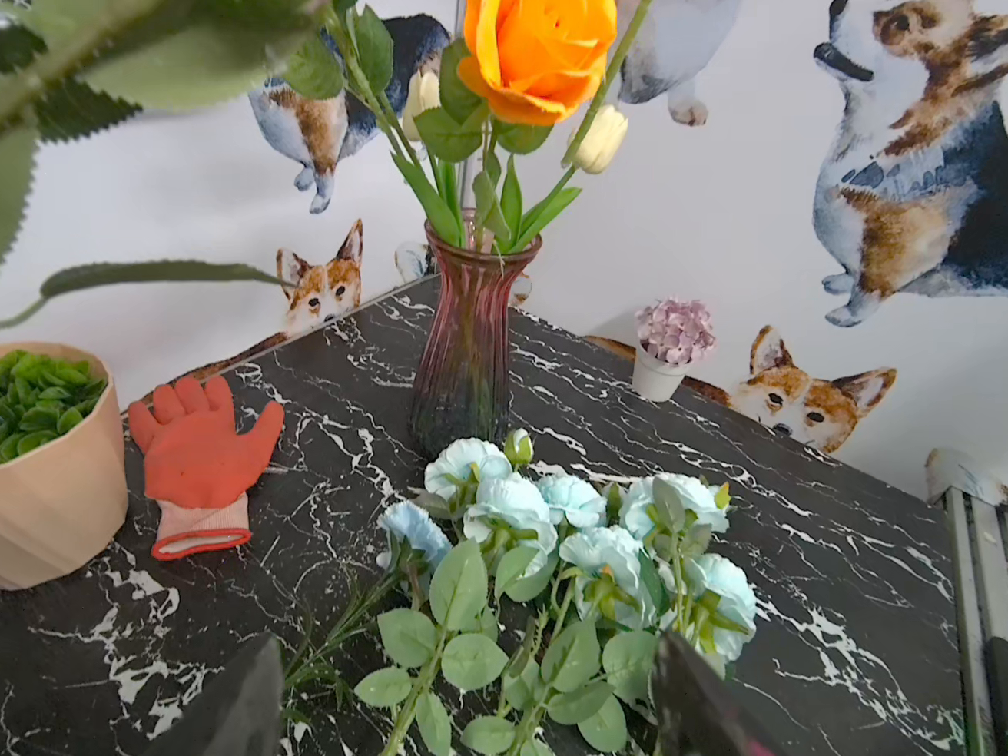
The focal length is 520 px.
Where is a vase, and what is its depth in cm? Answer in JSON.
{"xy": [463, 377], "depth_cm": 45.8}
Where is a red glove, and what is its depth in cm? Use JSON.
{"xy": [202, 461], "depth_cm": 44.1}
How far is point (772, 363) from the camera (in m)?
0.653
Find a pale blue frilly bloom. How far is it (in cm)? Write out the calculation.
Pixel: (468, 454)
Endpoints: (424, 482), (500, 450)
Span in pixels = sqrt((500 - 424)^2 + (482 - 450)^2) = 82 px
Real span: about 7.1 cm
Distance from the camera = focal length * real span / span in pixels = 520 * 7.1 / 82 = 45.0 cm
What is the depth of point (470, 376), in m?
0.458
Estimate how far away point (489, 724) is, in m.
0.308
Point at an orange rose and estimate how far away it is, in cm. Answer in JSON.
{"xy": [540, 3], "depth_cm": 22.7}
